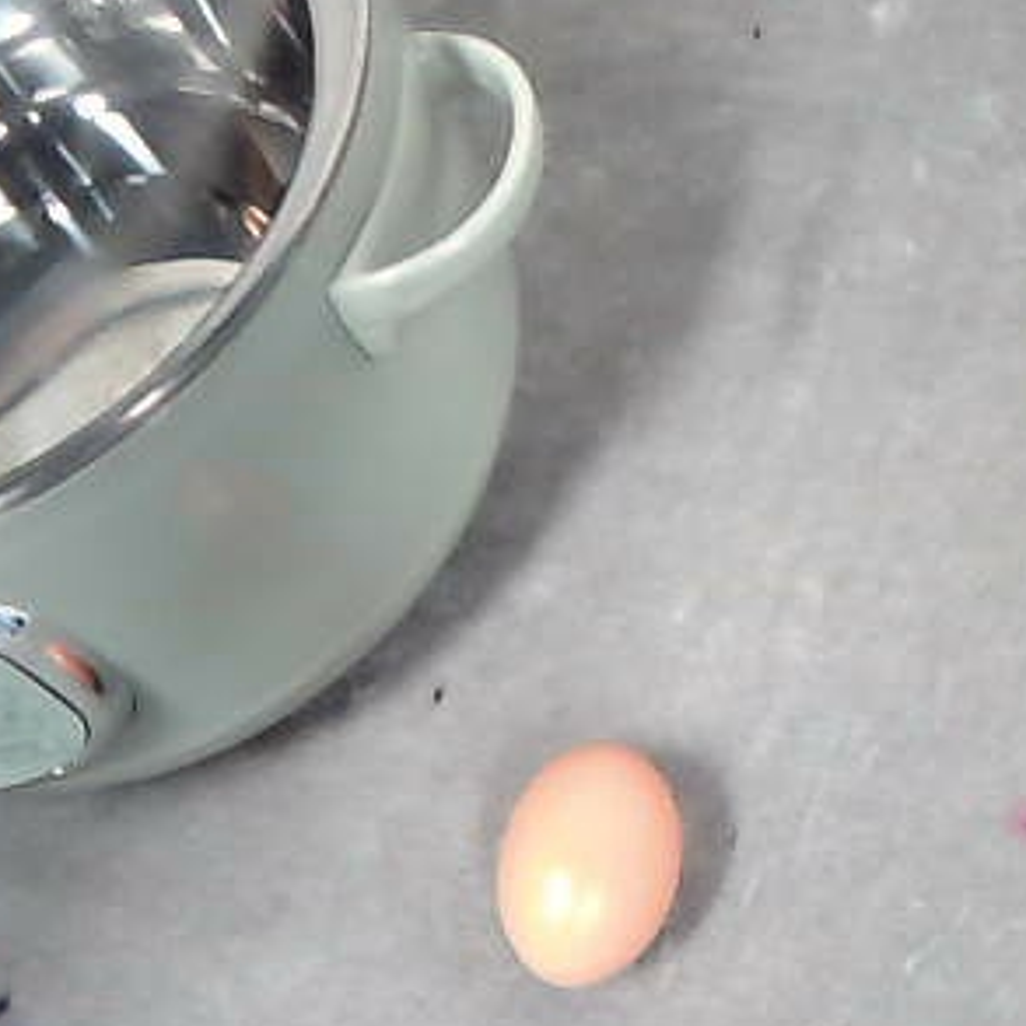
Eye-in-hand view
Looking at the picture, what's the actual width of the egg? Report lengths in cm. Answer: 4.4 cm.
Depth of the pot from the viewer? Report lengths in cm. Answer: 35.4 cm.
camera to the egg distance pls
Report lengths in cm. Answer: 36.1 cm.
